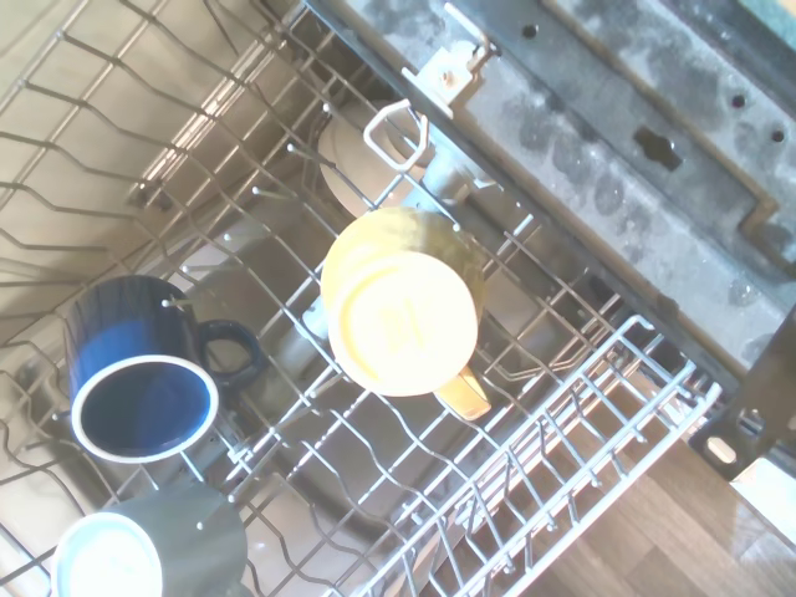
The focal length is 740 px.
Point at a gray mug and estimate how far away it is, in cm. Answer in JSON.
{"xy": [149, 547], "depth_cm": 42.7}
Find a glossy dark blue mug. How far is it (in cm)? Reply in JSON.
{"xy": [137, 386], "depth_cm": 47.3}
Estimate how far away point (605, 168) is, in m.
0.293
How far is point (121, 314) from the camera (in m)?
0.467
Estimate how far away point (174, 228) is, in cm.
57.9
